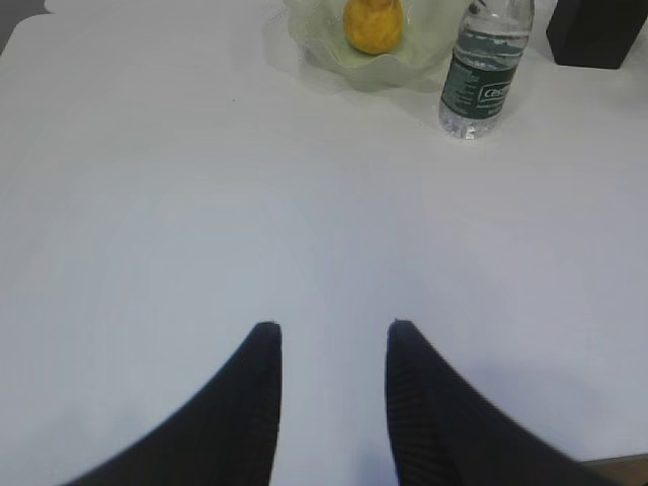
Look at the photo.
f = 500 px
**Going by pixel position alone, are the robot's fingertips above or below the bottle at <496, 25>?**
below

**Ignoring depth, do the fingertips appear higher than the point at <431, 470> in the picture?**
yep

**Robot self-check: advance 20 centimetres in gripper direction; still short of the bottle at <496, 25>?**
yep

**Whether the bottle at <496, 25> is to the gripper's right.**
yep

